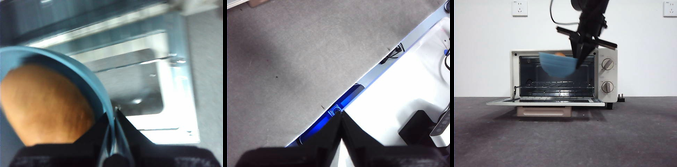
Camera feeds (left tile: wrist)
The spot at pixel column 52, row 67 closer than the spot at pixel column 207, row 100? Answer in JSON.
Answer:
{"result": true}
Who is nearer to the camera, the spot at pixel column 48, row 29 or the bowl located at column 86, row 75? Answer in JSON.
Answer:
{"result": "bowl located at column 86, row 75"}
Depth reading at the spot at pixel column 175, row 64? [centimeters] Answer in JSON.
Answer:
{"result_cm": 23.4}
What's the depth of the potato located at column 45, row 105 in this frame? [centimeters] Answer in JSON.
Answer:
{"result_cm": 11.7}
Need the closer of the spot at pixel column 147, row 68 and the spot at pixel column 136, row 147 to the camera. Answer in JSON.
Answer:
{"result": "spot at pixel column 136, row 147"}
how far away is the spot at pixel column 187, row 69 from the camera in this shot
[centimeters] Answer in JSON.
Answer:
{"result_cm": 23.0}
